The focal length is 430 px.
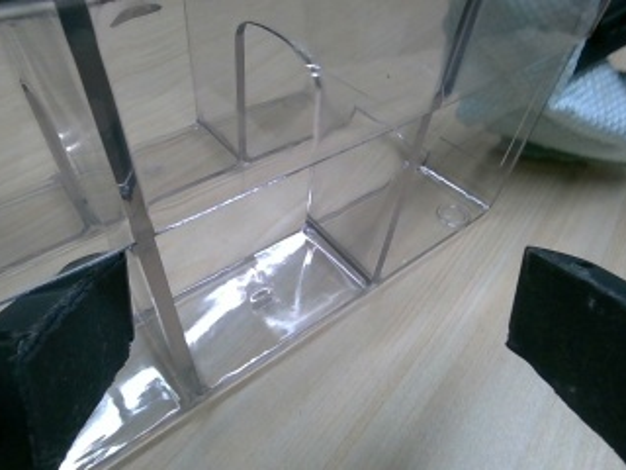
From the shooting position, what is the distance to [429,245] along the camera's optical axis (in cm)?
19.5

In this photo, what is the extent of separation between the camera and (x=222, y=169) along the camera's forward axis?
224 millimetres

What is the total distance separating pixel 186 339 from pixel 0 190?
0.449 ft

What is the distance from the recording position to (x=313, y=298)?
0.17m

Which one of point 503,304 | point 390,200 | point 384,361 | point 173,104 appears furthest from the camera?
point 173,104

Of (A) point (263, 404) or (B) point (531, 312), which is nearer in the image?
(B) point (531, 312)

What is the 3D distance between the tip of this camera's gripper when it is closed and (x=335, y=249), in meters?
0.08

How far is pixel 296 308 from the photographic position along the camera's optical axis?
0.17m

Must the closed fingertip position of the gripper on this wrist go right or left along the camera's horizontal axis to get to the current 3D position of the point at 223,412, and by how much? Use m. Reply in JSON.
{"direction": "left", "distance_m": 0.031}

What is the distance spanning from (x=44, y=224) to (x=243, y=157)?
10.4 cm

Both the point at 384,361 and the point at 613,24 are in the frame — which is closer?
the point at 384,361

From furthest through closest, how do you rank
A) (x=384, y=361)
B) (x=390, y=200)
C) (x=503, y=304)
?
(x=390, y=200) → (x=503, y=304) → (x=384, y=361)

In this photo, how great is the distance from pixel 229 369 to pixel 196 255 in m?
0.06

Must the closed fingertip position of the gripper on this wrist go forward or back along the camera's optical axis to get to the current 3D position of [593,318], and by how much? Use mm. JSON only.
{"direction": "back", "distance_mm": 45}

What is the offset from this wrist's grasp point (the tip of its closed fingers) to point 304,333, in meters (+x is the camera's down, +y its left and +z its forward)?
(0.030, 0.005, 0.047)

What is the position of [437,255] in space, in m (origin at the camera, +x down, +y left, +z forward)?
(0.009, -0.054, 0.191)

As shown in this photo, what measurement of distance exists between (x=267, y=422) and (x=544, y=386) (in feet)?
0.32

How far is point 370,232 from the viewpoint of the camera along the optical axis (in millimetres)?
199

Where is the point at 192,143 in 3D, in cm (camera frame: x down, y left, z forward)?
(-5.2, 6.9, 23.9)

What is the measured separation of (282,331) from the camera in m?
0.16

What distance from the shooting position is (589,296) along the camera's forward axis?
69 mm

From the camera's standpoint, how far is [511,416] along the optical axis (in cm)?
14.5

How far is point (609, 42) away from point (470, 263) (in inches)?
4.03

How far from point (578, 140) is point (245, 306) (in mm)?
170

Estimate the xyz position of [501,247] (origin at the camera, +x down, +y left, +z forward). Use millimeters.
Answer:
(6, -84, 196)

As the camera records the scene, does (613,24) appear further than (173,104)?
No

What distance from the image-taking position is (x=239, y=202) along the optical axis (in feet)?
0.68
